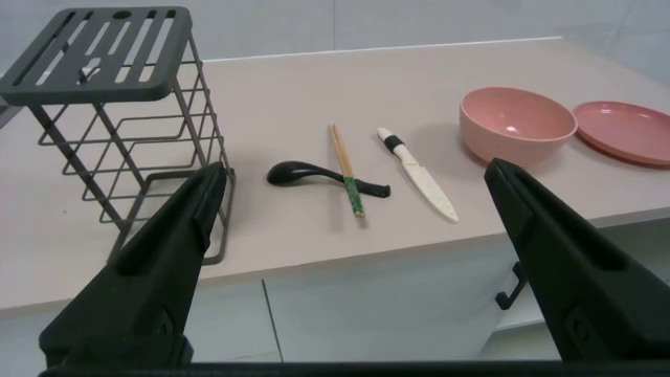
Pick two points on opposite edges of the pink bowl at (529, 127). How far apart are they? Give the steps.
Real size ≈ 14.3 cm
Edge pixels: (459, 120), (573, 133)
Apparent size = sqrt((573 - 459)^2 + (133 - 120)^2) = 115 px
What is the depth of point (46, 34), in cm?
29.2
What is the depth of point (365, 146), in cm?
53.0
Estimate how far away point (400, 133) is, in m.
0.56
